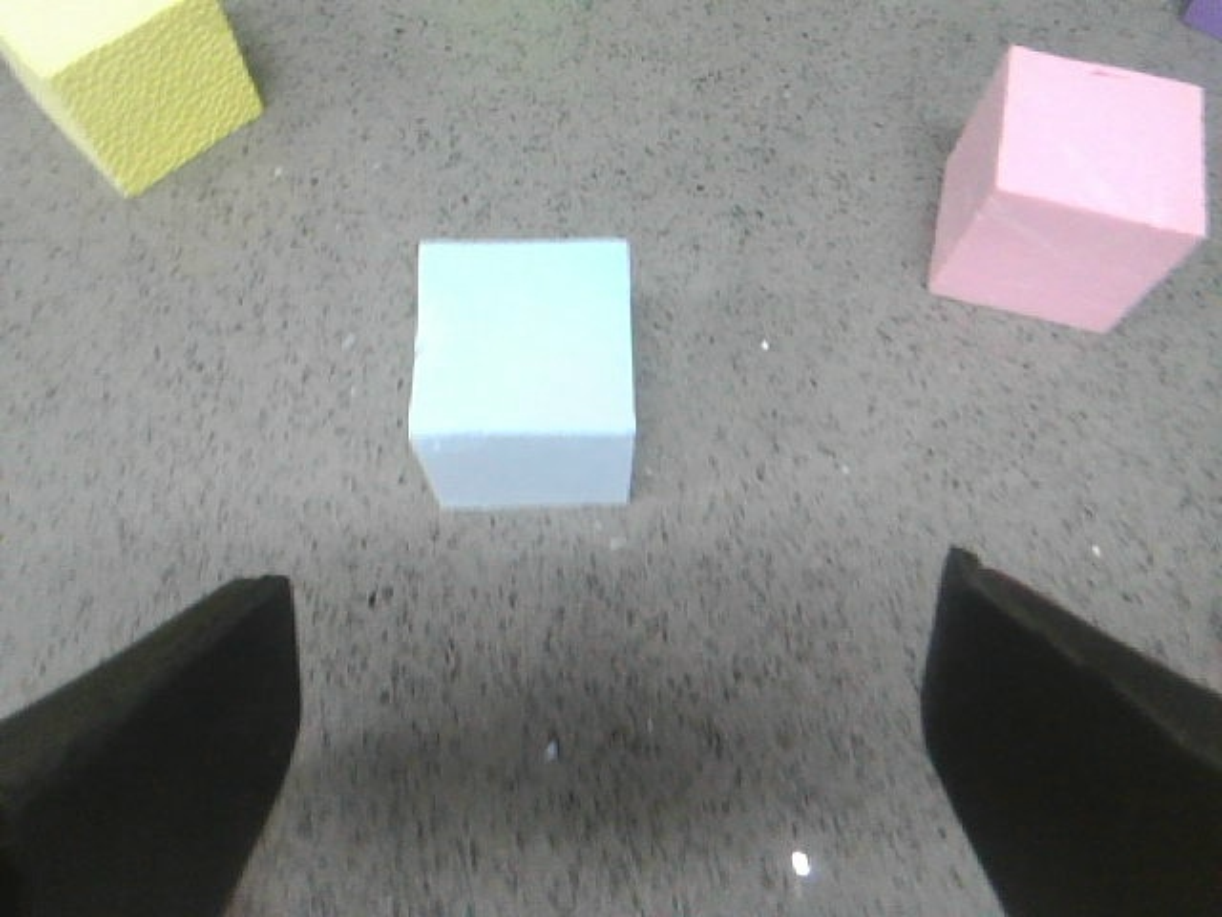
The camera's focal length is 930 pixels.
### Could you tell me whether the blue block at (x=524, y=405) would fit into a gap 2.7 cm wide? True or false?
false

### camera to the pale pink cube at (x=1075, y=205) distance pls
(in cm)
27.9 cm

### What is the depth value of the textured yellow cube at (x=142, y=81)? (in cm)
30.9 cm

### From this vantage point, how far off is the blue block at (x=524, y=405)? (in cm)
24.5 cm

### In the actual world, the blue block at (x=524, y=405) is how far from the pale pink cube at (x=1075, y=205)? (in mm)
174 mm

